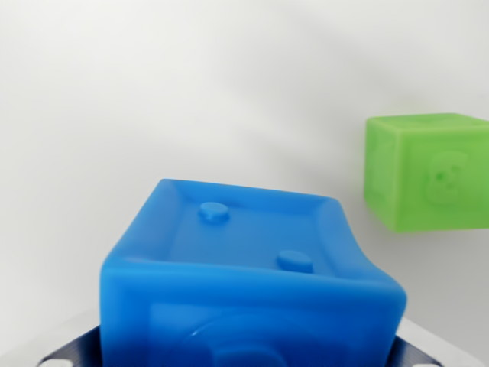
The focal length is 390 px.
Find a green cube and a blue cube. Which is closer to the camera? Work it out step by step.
Green cube: at (426, 160), depth ≈ 19.6 cm
Blue cube: at (225, 275), depth ≈ 6.9 cm
Depths: 6.9 < 19.6
Closer: blue cube
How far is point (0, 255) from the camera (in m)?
0.262
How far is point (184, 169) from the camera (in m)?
0.247
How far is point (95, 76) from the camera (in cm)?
23.1
